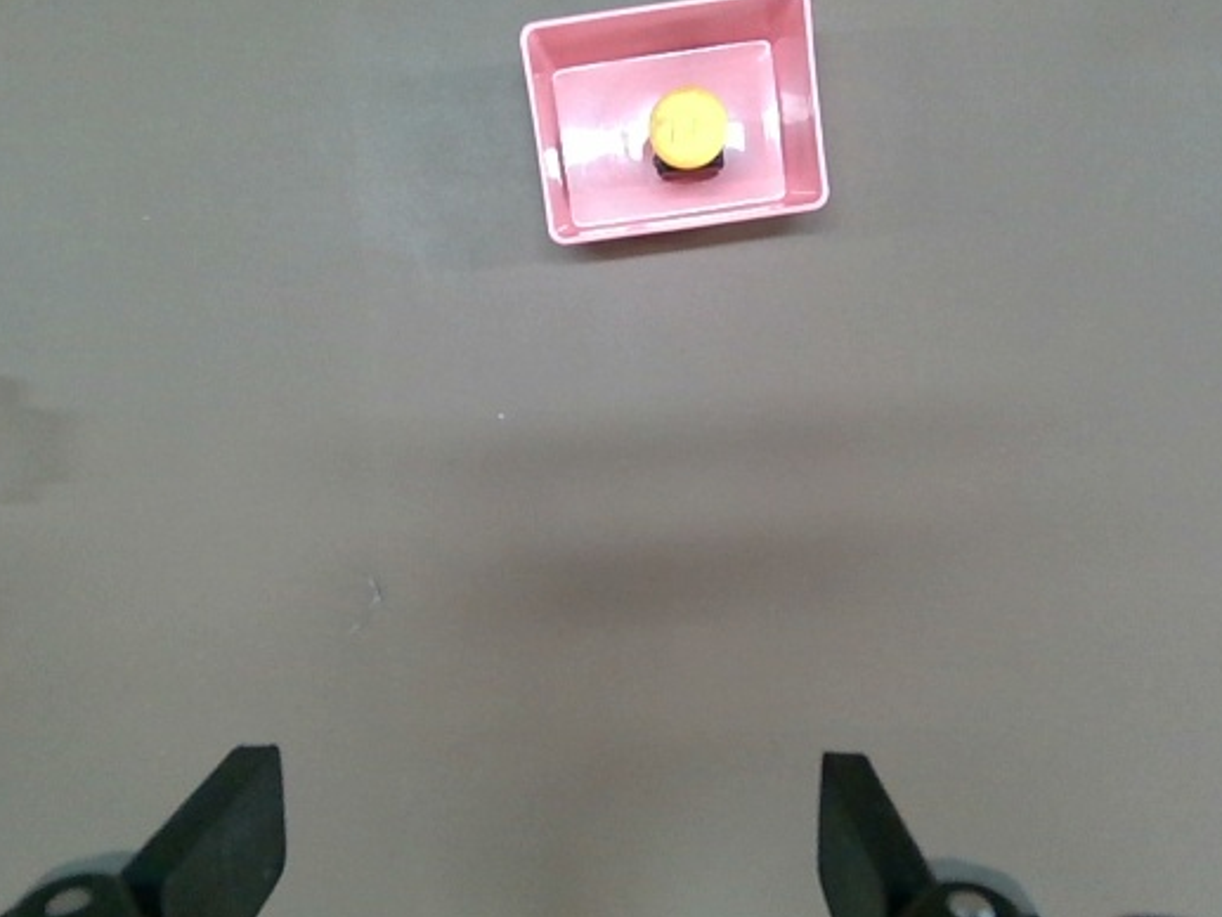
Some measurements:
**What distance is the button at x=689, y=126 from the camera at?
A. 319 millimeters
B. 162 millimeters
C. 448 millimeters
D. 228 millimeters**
C

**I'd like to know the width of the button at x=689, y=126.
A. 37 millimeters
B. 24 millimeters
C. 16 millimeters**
A

